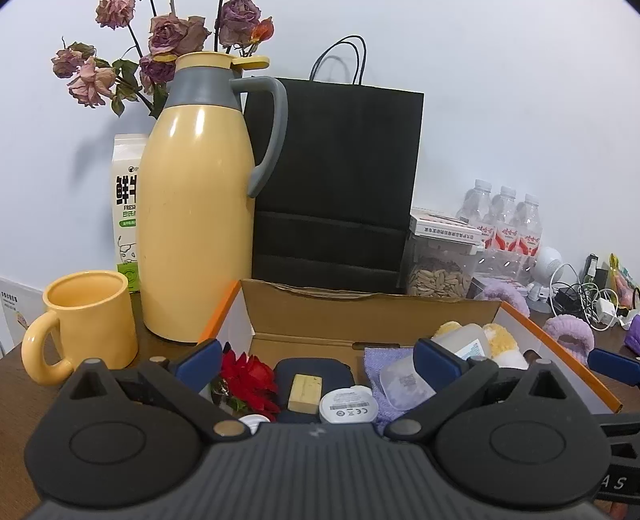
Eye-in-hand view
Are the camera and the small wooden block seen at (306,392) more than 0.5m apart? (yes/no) No.
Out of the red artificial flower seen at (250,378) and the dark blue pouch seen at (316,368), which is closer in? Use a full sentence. Of the red artificial flower seen at (250,378) and the dark blue pouch seen at (316,368), the camera is closer to the red artificial flower.
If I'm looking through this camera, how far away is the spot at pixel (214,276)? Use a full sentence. The distance between the lens and the spot at pixel (214,276) is 0.290m.
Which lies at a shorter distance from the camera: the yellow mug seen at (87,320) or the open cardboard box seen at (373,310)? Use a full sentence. Between the yellow mug seen at (87,320) and the open cardboard box seen at (373,310), the one closer to the camera is the yellow mug.
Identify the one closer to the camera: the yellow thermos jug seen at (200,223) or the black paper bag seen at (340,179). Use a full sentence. Of the black paper bag seen at (340,179) and the yellow thermos jug seen at (200,223), the one nearer the lens is the yellow thermos jug.
